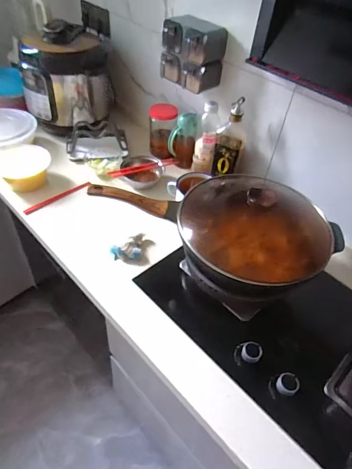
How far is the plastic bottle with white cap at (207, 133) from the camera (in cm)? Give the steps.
Opposite edges: (214, 100), (199, 172)
Physical span ≈ 23.0 cm
Span in the image = √((214 − 199)² + (172 − 100)²) = 74 px
Focal length ≈ 340 px
Depth = focal length × physical span ÷ span in the image = 340 × 23.0 ÷ 74 = 105.7 cm
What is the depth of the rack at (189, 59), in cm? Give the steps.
Opposite edges: (193, 16), (194, 94)
Physical span ≈ 22.3 cm
Span in the image = √((194 − 193)² + (94 − 16)²) = 78 px
Depth = focal length × physical span ÷ span in the image = 340 × 22.3 ÷ 78 = 97.2 cm
